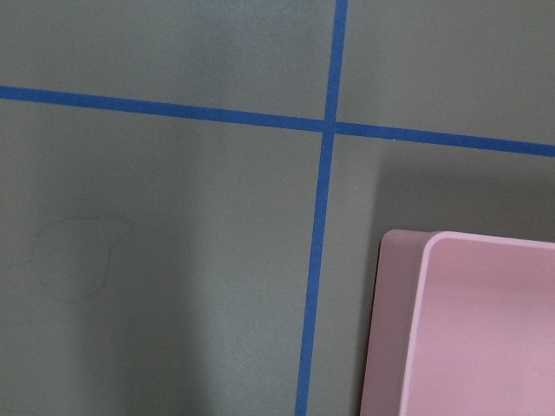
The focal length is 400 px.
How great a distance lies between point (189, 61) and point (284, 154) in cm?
10.6

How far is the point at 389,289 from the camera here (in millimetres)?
300

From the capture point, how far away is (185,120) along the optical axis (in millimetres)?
324

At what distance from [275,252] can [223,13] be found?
19.9cm

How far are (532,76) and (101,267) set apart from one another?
399 millimetres

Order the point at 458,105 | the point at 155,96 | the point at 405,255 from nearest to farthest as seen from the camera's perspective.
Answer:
the point at 405,255, the point at 155,96, the point at 458,105

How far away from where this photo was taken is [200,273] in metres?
0.333

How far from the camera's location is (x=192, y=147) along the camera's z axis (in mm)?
326

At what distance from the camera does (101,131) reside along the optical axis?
1.048 ft

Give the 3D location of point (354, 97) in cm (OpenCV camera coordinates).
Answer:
(6.3, -9.1, 33.4)

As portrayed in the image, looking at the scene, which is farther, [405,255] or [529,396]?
[529,396]

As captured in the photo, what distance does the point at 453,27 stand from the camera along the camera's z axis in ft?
1.108

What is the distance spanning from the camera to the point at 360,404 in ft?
1.149

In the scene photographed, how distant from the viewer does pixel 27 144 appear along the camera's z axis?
31.5cm

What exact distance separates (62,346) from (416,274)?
0.931 ft

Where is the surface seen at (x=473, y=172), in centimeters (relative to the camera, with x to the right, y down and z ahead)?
(16.9, -2.9, 34.6)

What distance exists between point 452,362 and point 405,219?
13.4 cm

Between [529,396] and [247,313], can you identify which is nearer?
[247,313]

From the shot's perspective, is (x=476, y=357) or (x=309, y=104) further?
(x=476, y=357)

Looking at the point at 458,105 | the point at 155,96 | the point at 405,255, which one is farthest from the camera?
the point at 458,105

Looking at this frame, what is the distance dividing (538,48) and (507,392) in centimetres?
30.4

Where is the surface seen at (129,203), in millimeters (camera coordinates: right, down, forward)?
(-120, -3, 324)

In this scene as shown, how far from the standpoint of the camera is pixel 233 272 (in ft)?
1.098
